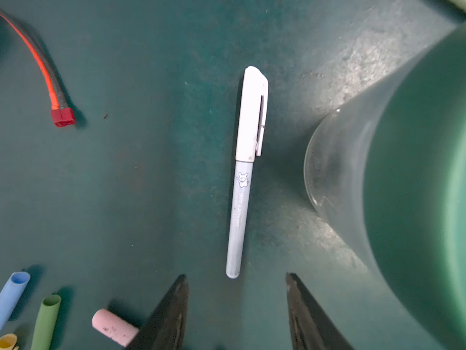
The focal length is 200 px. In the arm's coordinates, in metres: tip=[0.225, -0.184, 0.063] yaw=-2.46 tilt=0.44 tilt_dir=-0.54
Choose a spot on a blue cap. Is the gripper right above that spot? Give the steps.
Blue cap: pixel (15, 285)
Where the gripper would land: (245, 242)
Error right in the picture: about -0.199 m
Error up in the picture: about -0.043 m
Picture right, in the arm's axes = (cos(yaw), sin(yaw)) = (cos(-2.46), sin(-2.46)) = (-0.777, -0.630)
Picture up, in the arm's axes = (-sin(yaw), cos(yaw)) = (0.630, -0.777)
Move = error right * picture right + error up * picture up = -0.199 * (-0.777, -0.630) + (-0.043) * (0.630, -0.777) = (0.128, 0.159) m
Target = tip + move = (0.225, -0.184) + (0.128, 0.159) = (0.353, -0.025) m
Distance to move = sqrt(0.128^2 + 0.159^2) = 0.204 m
Lined up (within 0.02 m)? 0.204 >= 0.02, so no
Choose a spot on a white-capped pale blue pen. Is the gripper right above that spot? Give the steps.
White-capped pale blue pen: pixel (254, 85)
Where the gripper would land: (245, 242)
Error right in the picture: about 0.007 m
Error up in the picture: about 0.102 m
Picture right, in the arm's axes = (cos(yaw), sin(yaw)) = (cos(-2.46), sin(-2.46)) = (-0.777, -0.630)
Picture up, in the arm's axes = (-sin(yaw), cos(yaw)) = (0.630, -0.777)
Move = error right * picture right + error up * picture up = 0.007 * (-0.777, -0.630) + 0.102 * (0.630, -0.777) = (0.059, -0.084) m
Target = tip + move = (0.225, -0.184) + (0.059, -0.084) = (0.284, -0.268) m
Distance to move = sqrt(0.059^2 + (-0.084)^2) = 0.103 m
Lined up (within 0.02 m)? 0.103 >= 0.02, so no
